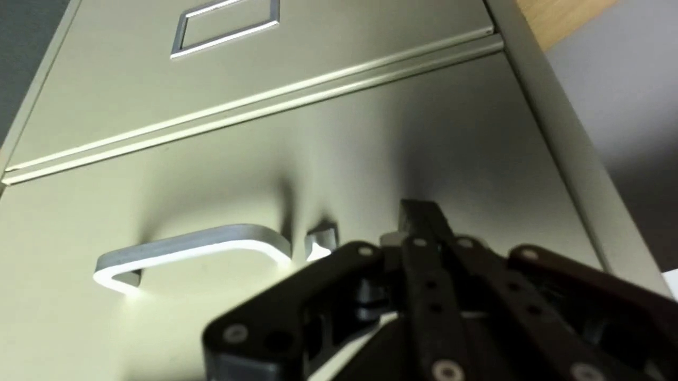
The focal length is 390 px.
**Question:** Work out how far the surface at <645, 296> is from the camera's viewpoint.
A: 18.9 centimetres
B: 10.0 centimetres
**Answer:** B: 10.0 centimetres

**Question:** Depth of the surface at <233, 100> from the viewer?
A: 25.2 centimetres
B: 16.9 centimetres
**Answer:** A: 25.2 centimetres

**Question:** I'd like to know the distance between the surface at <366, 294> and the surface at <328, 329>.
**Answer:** 1.9 centimetres

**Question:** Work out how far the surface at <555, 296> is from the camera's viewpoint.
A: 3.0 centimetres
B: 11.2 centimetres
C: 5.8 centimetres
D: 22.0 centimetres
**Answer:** B: 11.2 centimetres

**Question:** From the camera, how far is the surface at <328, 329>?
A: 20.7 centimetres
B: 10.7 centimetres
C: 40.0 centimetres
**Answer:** B: 10.7 centimetres

